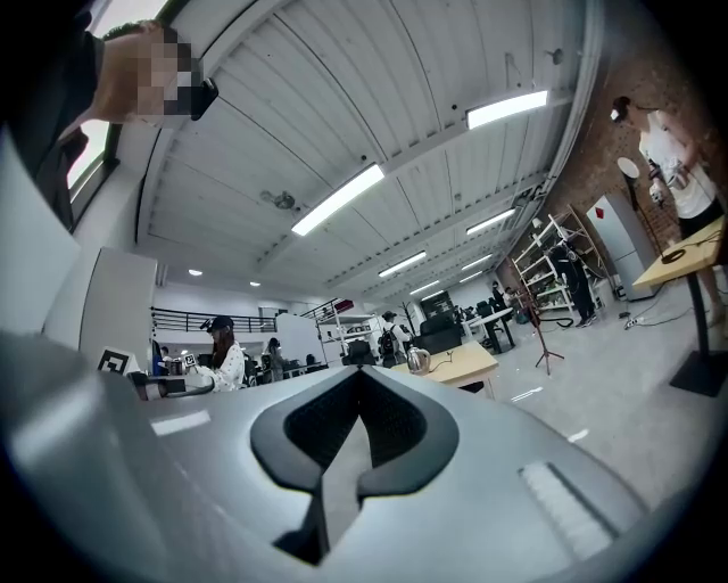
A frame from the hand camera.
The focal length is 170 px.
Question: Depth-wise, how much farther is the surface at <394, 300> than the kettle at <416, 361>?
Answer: Around 10.9 feet, I think.

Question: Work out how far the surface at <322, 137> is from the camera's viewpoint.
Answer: Close to 3.1 feet.

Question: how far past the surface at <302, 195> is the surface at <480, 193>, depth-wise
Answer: Roughly 1.8 feet.

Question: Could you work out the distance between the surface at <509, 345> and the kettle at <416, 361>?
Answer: Around 8.1 feet, point to point.

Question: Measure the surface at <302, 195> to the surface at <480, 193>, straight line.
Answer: Straight line: 7.5 feet.

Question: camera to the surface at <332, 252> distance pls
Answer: Depth: 7.7 feet.

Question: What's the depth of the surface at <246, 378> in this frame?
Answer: The camera is 2.5 feet from the surface at <246, 378>.

